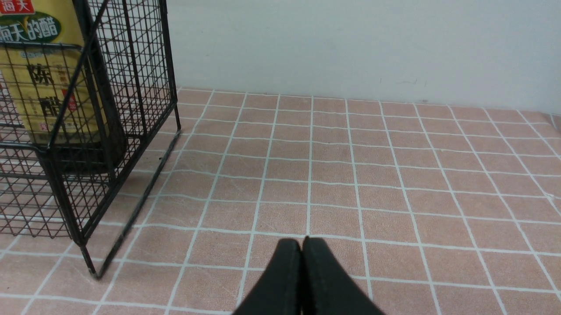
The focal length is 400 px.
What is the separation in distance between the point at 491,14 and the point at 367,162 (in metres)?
0.261

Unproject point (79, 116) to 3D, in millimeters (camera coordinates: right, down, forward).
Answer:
(-158, -37, 302)

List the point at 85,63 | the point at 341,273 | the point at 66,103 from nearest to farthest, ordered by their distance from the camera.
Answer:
the point at 341,273, the point at 66,103, the point at 85,63

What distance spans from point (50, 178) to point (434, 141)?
40.7cm

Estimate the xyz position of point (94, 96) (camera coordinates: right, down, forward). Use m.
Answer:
(-0.142, -0.050, 0.292)

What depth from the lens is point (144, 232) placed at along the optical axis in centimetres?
34.3

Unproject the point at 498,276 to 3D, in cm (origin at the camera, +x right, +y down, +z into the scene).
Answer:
(16.6, 8.8, 31.5)

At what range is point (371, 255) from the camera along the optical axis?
32.9 centimetres

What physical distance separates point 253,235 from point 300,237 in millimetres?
42

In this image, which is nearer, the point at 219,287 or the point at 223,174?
the point at 219,287

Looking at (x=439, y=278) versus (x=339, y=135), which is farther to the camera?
(x=339, y=135)

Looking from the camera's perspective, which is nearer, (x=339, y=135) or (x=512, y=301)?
(x=512, y=301)

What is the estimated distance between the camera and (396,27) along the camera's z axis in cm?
52.6

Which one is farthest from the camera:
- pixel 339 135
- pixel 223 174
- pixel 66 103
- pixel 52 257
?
pixel 339 135

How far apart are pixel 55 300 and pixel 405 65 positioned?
48.5cm

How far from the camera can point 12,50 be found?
0.290m

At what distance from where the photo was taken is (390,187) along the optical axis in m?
0.409

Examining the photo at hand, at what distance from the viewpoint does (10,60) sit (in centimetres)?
29.4

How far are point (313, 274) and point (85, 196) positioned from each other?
33.0 cm

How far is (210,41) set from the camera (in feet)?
1.849

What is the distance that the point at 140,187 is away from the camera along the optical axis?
39.4cm

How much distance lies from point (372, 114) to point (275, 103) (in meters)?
0.137

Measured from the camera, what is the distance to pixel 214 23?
54.9 cm
